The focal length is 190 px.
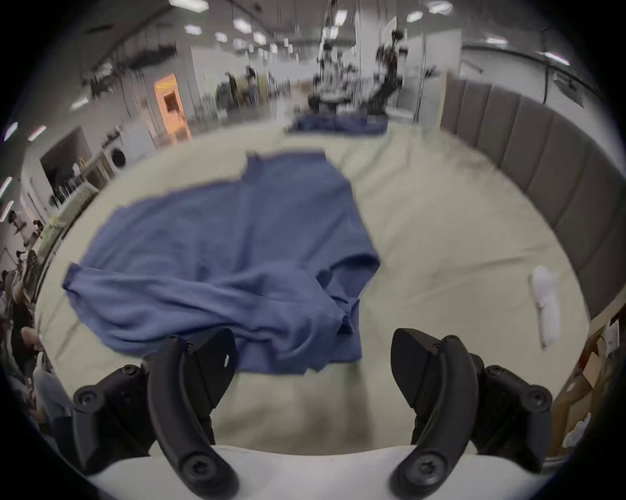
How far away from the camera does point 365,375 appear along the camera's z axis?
120 millimetres

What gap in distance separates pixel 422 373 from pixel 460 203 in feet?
1.053

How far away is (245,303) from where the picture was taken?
150 mm

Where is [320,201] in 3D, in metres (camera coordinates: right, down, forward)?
(0.009, -0.067, 0.246)

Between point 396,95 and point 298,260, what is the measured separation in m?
4.386

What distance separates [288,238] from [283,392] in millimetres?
154

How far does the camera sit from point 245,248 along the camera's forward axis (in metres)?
0.199

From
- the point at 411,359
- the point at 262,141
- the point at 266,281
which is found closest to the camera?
the point at 411,359

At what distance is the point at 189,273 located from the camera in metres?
0.179

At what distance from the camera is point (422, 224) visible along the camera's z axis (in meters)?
0.224

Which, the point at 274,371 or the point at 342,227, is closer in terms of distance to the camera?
the point at 274,371

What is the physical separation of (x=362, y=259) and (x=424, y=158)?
38.6cm

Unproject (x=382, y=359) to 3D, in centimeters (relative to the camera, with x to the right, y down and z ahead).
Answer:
(5.6, 8.8, 12.7)

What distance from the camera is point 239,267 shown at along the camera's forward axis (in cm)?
18.4

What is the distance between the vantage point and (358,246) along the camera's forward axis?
187 mm

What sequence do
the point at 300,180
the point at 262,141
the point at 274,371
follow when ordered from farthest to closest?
the point at 262,141
the point at 300,180
the point at 274,371

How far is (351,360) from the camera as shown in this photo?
0.421 ft

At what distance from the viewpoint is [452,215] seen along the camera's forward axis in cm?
23.5

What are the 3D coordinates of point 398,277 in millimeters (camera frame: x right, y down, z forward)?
(87, 28, 175)

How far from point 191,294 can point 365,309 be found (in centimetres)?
16.3

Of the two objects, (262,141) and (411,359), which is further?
(262,141)

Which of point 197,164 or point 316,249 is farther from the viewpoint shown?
point 197,164

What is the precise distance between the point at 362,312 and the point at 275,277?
0.276 feet
